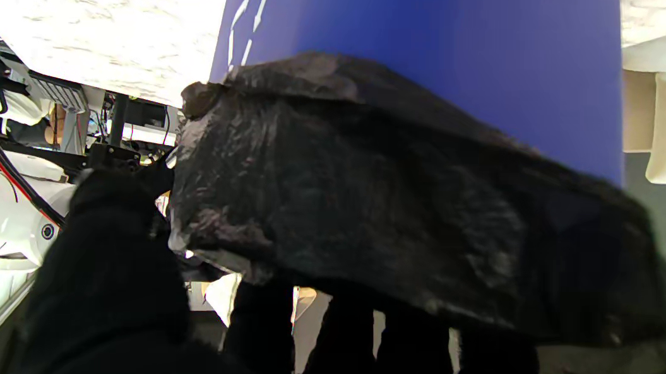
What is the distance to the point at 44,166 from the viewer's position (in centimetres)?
33.1

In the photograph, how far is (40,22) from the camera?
0.520m

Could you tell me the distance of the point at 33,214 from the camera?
0.933 ft

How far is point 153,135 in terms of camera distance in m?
1.376

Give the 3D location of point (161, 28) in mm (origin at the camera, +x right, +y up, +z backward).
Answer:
(-247, 228, -494)

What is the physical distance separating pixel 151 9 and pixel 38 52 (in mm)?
390

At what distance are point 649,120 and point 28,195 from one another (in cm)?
70.0

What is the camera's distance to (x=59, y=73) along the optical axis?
770 millimetres

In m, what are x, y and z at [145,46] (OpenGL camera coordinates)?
(-0.306, 0.229, -0.561)

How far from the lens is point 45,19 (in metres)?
0.508

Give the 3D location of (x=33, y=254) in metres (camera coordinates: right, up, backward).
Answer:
(-0.252, -0.057, -0.285)

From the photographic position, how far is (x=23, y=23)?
1.748ft

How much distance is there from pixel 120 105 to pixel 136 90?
0.278 m

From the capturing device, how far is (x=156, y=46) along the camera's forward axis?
555 millimetres

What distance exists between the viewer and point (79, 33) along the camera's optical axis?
21.53 inches

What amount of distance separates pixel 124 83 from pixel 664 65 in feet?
3.151
